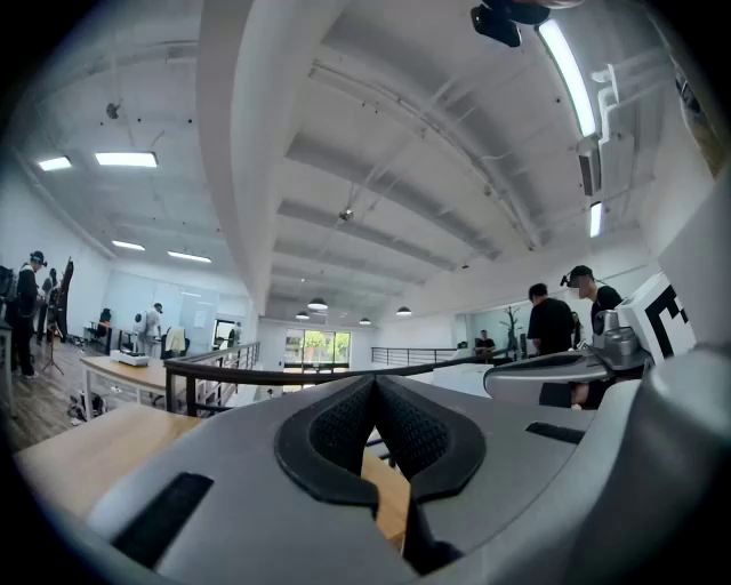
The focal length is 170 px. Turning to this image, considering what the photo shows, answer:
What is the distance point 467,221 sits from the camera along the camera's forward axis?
3412 millimetres

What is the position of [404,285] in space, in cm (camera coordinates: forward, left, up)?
(721.3, -146.1, 18.3)

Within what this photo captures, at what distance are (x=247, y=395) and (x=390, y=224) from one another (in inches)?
190.58

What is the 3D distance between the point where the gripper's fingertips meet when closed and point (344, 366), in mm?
7115

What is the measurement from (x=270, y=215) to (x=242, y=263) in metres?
1.316

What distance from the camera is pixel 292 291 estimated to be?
261.65 inches

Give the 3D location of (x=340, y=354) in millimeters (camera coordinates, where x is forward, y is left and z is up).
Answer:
(6637, 1186, -2640)

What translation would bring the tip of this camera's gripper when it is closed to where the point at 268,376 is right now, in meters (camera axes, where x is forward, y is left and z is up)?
(0.762, 0.608, -0.464)

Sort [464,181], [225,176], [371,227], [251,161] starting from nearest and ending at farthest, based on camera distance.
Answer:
[225,176], [251,161], [464,181], [371,227]

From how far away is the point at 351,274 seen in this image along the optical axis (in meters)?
6.115

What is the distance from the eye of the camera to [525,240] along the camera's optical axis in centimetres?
335.0

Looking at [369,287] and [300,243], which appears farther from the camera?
[369,287]

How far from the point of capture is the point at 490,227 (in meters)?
3.514

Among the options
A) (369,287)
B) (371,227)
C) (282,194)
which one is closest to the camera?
(282,194)

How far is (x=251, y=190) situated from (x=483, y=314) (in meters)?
7.018

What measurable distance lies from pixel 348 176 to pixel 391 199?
0.810 m

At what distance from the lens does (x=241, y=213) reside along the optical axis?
1293mm

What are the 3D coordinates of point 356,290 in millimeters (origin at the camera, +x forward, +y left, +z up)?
(6702, 527, -55)

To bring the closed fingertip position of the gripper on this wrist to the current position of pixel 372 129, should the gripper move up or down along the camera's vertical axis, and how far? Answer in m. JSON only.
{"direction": "up", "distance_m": 2.130}

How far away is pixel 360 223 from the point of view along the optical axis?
3812 mm

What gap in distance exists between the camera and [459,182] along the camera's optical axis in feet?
8.021

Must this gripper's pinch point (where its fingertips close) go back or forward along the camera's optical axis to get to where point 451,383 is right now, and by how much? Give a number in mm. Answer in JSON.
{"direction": "forward", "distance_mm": 996}

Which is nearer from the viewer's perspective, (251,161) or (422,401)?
(422,401)

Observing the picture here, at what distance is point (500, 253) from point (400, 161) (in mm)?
4272

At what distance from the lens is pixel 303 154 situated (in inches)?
79.51

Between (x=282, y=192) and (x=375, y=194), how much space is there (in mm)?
1782

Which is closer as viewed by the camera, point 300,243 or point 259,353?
point 300,243
